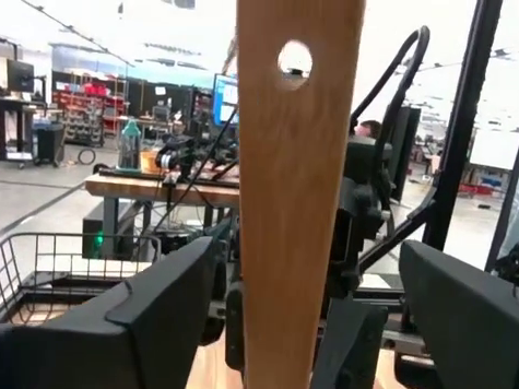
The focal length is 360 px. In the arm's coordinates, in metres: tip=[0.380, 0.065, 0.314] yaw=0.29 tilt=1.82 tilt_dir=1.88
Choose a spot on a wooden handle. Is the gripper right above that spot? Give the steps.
Wooden handle: pixel (294, 119)
Going straight down, the gripper lands at: (300, 352)
Error right in the picture ≈ -0.009 m
Error up in the picture ≈ -0.028 m (measured in the arm's xy plane; from this camera angle, the point appears above the landing spot)
Picture right, in the arm's axes = (cos(yaw), sin(yaw)) = (cos(0.29), sin(0.29)) = (0.958, 0.286)
Picture up, in the arm's axes = (-sin(yaw), cos(yaw)) = (-0.286, 0.958)
Move = error right × picture right + error up × picture up = -0.009 × (0.958, 0.286) + (-0.028) × (-0.286, 0.958) = (-0.001, -0.029) m
Goal = tip + move = (0.380, 0.065) + (-0.001, -0.029) = (0.379, 0.036) m
Distance to move = √((-0.001)² + (-0.029)²) = 0.029 m
Lined up (within 0.02 m)? 0.029 ≥ 0.02, so no
